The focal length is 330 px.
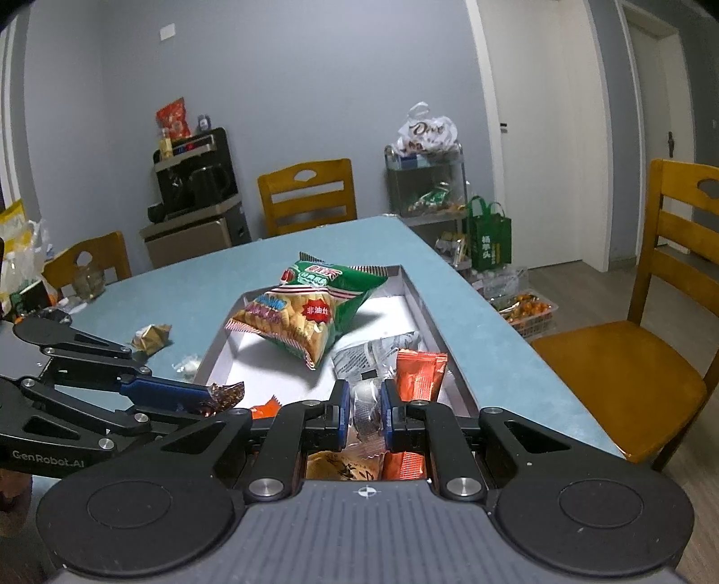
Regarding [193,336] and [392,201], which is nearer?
[193,336]

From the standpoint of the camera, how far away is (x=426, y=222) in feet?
4.68

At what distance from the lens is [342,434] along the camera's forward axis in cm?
10.1

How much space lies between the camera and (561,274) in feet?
6.41

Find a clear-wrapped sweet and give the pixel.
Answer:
[366, 404]

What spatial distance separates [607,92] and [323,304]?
7.460ft

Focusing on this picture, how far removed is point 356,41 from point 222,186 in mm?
957

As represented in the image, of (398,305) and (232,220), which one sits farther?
(232,220)

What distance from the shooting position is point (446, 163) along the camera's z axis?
1.34 meters

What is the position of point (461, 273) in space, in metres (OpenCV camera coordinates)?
(0.470, -0.175, 1.625)

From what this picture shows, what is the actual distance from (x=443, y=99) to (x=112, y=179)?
1.80 metres

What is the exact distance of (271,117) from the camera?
1.36m

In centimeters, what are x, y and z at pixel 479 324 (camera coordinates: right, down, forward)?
(10.8, 1.6, 31.2)

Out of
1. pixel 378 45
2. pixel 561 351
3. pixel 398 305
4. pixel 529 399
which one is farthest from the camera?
pixel 378 45

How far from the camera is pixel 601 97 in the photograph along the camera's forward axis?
1352 mm

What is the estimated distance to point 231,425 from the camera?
8.4 centimetres

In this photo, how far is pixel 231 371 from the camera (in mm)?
299

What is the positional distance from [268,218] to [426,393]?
1.38m
